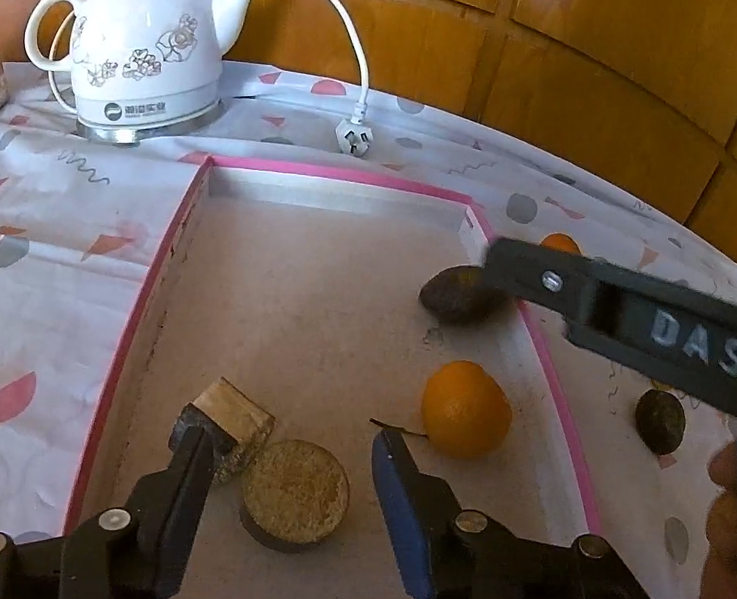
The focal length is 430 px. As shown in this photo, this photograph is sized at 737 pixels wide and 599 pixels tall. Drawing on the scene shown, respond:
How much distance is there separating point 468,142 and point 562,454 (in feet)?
1.273

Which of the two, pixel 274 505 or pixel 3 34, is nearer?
pixel 274 505

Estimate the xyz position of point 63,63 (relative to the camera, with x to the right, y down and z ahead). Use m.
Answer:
(-0.272, -0.234, 0.281)

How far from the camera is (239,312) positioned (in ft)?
0.672

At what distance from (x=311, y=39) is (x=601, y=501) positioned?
49.9 cm

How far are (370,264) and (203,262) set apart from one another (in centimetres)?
9.8

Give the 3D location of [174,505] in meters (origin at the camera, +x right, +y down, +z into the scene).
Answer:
(-0.038, 0.042, 0.072)

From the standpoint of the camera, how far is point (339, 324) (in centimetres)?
21.6

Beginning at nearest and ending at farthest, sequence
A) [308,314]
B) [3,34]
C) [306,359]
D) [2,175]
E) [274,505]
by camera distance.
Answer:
[274,505] < [306,359] < [308,314] < [2,175] < [3,34]

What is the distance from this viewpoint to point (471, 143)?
0.468 meters

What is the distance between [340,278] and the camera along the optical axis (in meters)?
0.241

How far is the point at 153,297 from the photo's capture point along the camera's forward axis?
175 mm

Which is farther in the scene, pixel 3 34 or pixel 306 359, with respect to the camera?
pixel 3 34

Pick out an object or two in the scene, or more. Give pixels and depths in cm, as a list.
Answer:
- white kettle (145, 48): 27.1 cm
- round brown puck (295, 494): 12.2 cm
- tilted brown block (235, 421): 13.3 cm
- pink-rimmed tray (135, 328): 15.4 cm

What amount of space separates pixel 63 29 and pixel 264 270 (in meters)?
0.429

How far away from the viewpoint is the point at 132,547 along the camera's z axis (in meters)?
0.060

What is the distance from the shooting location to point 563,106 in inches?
17.67

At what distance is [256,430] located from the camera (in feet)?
0.443
